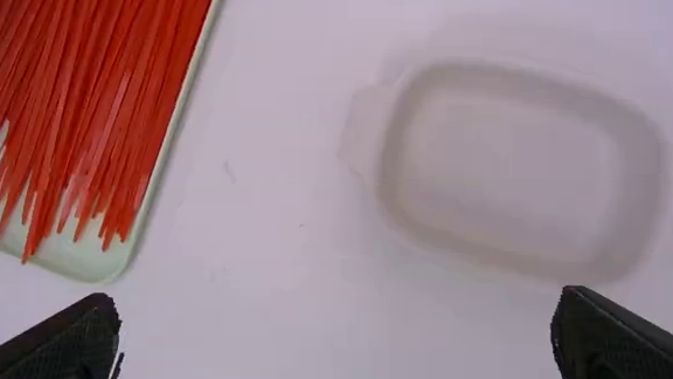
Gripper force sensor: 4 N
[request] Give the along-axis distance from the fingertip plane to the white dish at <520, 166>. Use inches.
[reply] ~9.0 in
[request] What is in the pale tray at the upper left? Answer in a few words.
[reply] Thin red sticks
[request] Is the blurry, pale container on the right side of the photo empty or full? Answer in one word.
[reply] Empty
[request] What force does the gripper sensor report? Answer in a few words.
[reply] 4 N
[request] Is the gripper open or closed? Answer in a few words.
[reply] It is open
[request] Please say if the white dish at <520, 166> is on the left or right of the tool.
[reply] Right
